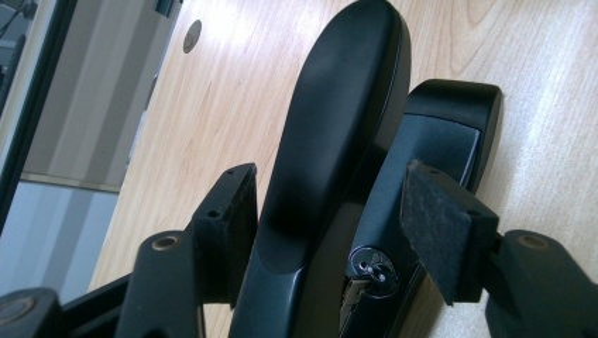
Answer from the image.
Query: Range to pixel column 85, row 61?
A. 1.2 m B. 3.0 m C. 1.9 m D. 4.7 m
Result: A
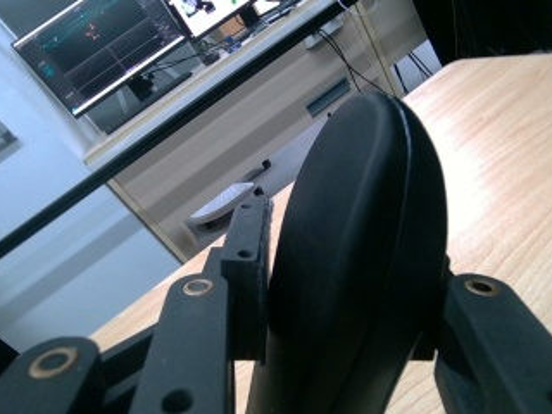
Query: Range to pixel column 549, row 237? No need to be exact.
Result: 0.3 m
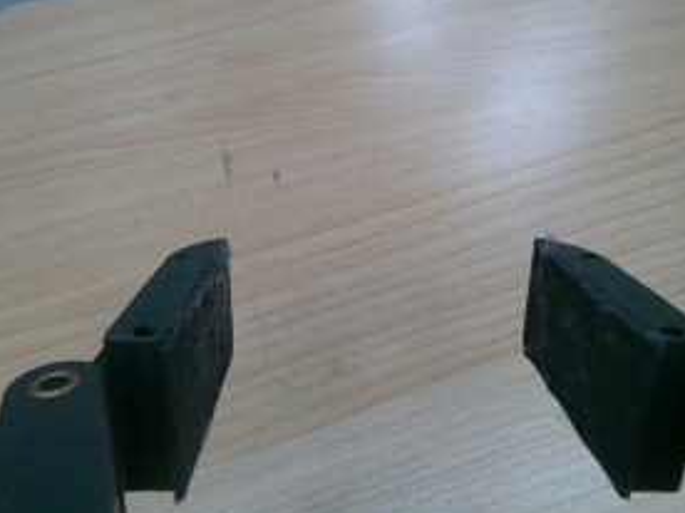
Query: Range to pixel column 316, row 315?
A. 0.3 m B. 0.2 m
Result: B
